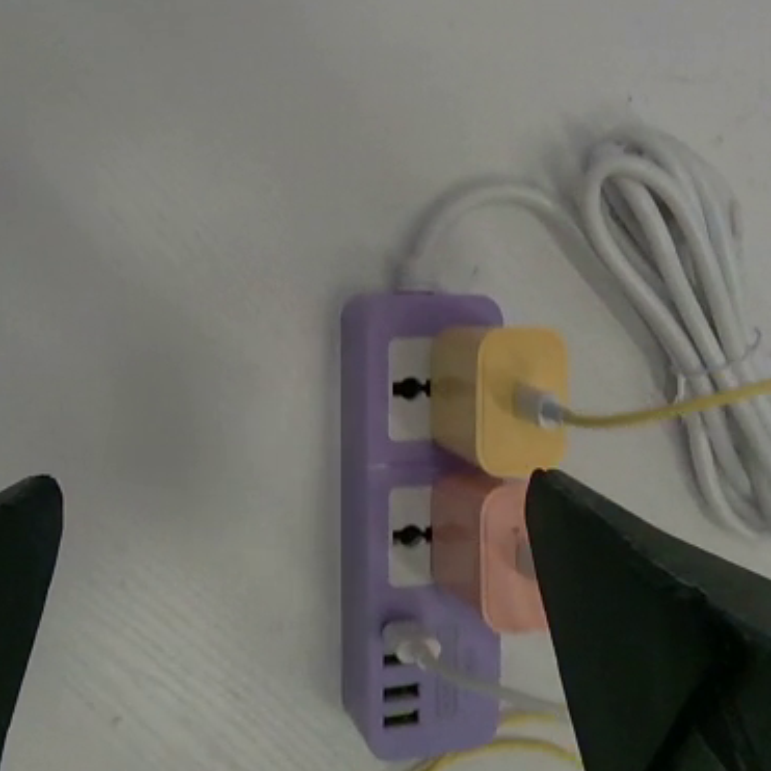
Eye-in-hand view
Relative to the jaws, the side-to-side position of the yellow plug is 0.050 m to the right.
The forward distance from the fingertips along the tool axis to the purple power strip is 0.011 m.
Measured sideways from the fingers, the position of the purple power strip is 0.033 m to the right.
